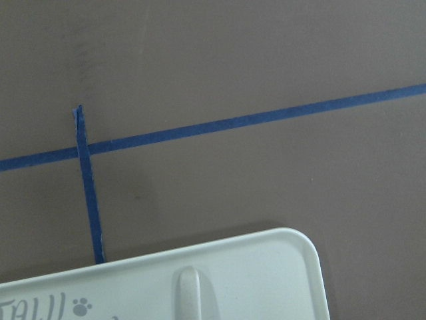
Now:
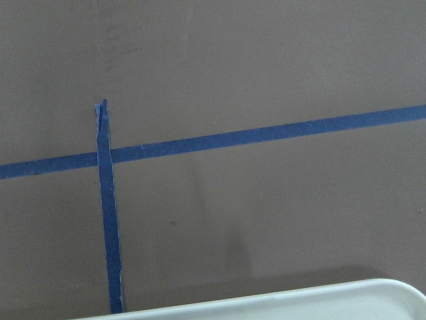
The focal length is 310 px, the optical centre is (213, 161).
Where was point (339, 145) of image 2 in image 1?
[256, 135]
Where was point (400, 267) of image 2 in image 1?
[297, 218]
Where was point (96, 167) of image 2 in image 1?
[77, 159]
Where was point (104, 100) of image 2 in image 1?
[80, 105]
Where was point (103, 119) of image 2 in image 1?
[80, 121]
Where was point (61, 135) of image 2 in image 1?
[47, 135]
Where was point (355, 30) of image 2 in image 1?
[269, 46]
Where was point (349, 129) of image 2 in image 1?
[264, 123]
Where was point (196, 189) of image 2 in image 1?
[154, 171]
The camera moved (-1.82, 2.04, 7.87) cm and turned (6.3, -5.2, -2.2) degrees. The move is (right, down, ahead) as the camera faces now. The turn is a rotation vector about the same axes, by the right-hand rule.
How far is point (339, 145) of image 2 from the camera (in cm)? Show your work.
In image 1: (256, 135)
Lens distortion: small
Corrected for the turn = (256, 135) rotated by (-6.3, 5.2, 2.2) degrees = (285, 171)
Shift in x = 285 - 339 = -54 px
Pixels from centre = 285 - 213 = 72 px
Depth = (focal length × move right - pixels from centre × move ahead) / shift = (310 × (-1.82) - 72 × 7.87) / (-54) = (-564.2 - 566.64) / (-54) = -1130.84 / (-54) = 20.9 cm
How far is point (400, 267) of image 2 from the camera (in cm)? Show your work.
In image 1: (297, 218)
Lens distortion: small
Corrected for the turn = (297, 218) rotated by (-6.3, 5.2, 2.2) degrees = (328, 260)
Shift in x = 328 - 400 = -72 px
Pixels from centre = 328 - 213 = 115 px
Depth = (focal length × move right - pixels from centre × move ahead) / shift = (310 × (-1.82) - 115 × 7.87) / (-72) = (-564.2 - 905.05) / (-72) = -1469.25 / (-72) = 20.4 cm
